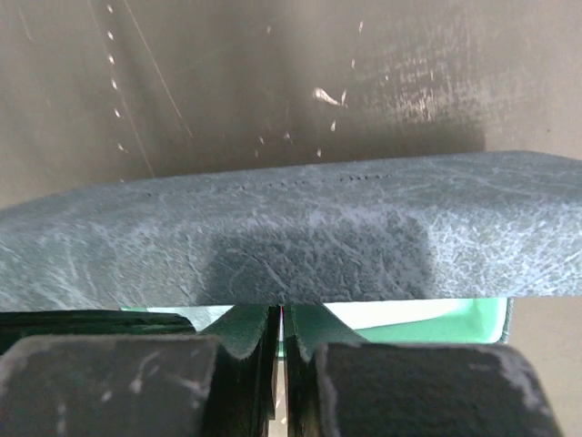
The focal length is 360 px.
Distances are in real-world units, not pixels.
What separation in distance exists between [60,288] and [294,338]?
0.167 ft

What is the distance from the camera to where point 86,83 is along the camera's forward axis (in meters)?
0.14

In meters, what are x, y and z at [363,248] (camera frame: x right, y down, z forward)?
(0.014, 0.005, 0.068)

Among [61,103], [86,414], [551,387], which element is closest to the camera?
[86,414]

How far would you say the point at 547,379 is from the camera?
0.17 m

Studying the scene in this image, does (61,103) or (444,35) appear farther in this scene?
(61,103)

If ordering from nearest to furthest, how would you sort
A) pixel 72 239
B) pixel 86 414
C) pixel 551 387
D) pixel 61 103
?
pixel 86 414 < pixel 72 239 < pixel 61 103 < pixel 551 387

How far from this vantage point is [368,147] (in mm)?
138

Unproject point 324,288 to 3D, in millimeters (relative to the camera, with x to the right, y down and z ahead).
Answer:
(7, 13, 71)

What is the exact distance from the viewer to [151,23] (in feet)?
0.43

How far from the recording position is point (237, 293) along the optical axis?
7.2 centimetres

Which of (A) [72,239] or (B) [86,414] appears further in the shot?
(A) [72,239]

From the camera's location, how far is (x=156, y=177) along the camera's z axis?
15.0 cm

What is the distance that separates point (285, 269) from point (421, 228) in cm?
2.7

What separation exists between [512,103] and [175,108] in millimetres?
126

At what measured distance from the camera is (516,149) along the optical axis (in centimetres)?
13.2

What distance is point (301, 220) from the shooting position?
0.225 ft

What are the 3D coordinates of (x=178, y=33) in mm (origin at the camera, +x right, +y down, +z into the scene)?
(-41, -69, 130)

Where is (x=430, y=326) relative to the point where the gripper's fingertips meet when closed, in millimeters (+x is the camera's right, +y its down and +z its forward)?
(66, 26, 8)

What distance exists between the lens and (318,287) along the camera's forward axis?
0.07m

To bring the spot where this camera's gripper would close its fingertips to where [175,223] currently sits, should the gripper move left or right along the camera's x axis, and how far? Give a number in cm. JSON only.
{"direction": "left", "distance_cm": 1.9}

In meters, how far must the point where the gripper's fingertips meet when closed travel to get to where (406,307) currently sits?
0.06

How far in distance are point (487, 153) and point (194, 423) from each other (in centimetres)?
13.5

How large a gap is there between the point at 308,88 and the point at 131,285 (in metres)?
0.10

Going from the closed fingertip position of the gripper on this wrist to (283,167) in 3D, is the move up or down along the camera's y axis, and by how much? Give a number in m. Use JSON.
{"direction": "up", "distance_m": 0.041}

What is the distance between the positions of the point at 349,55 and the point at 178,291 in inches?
4.02

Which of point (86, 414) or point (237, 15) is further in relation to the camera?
point (237, 15)
